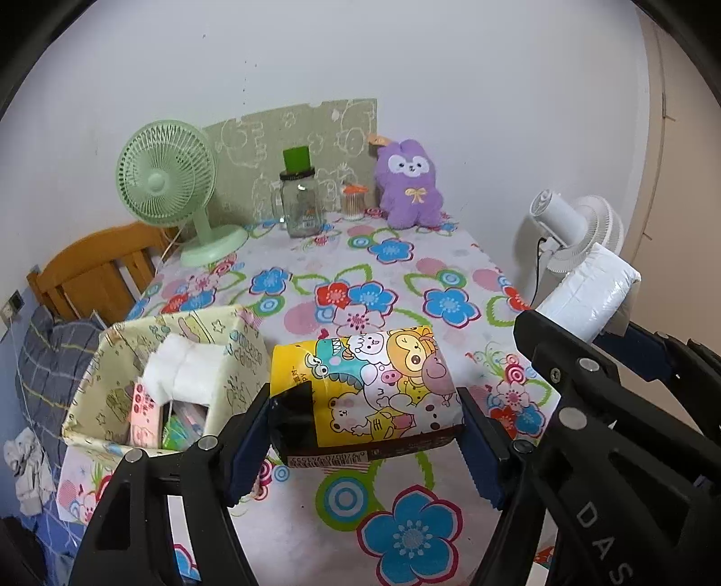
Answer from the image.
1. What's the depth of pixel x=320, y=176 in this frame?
Around 608 mm.
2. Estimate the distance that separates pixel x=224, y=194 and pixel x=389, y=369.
roughly 689 mm
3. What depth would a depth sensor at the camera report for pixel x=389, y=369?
About 108 mm from the camera.
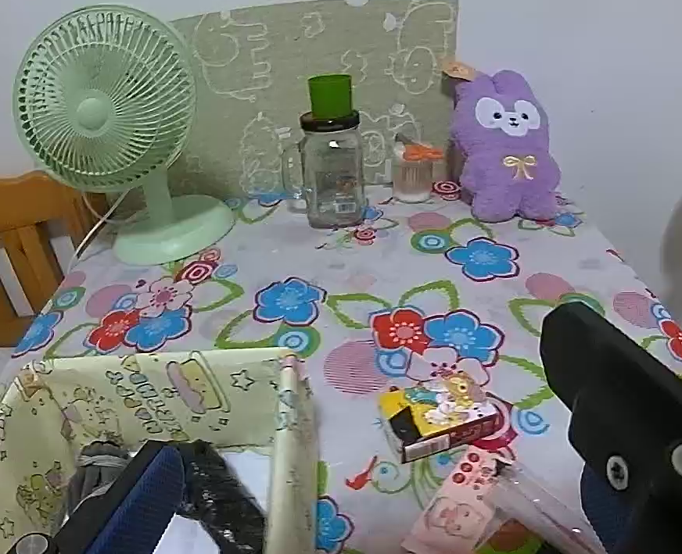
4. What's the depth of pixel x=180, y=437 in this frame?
Around 302 mm.
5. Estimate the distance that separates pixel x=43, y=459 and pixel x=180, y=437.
roughly 103 mm
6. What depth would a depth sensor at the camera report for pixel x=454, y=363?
About 390 mm from the camera.
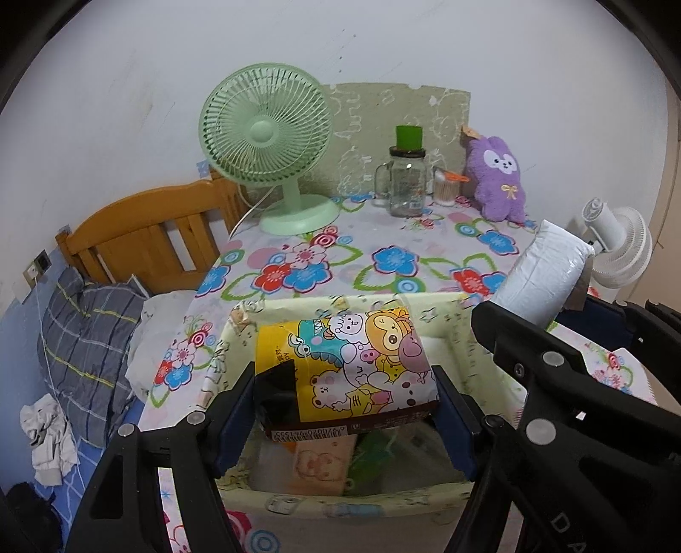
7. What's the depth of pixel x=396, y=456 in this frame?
Around 165 mm.
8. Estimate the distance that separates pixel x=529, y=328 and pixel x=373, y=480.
roughly 164 mm
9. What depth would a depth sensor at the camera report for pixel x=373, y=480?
About 163 mm from the camera.
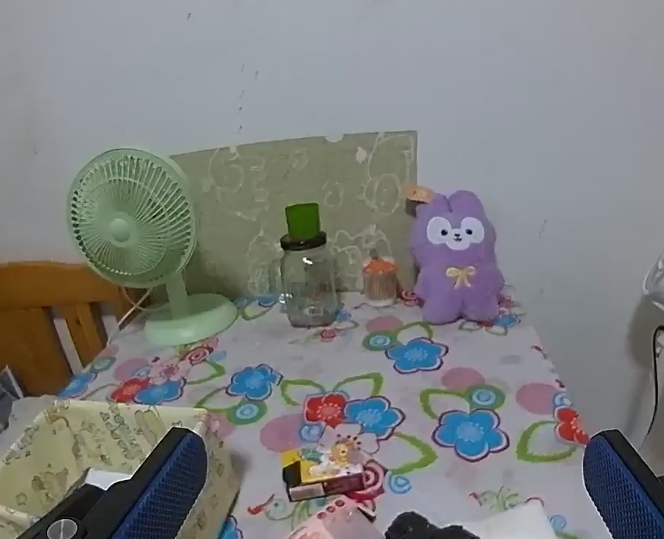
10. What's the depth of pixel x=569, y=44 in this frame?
Around 636 mm.
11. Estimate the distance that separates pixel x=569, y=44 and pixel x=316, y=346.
roughly 660 mm
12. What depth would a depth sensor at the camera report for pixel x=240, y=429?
About 490 mm from the camera.
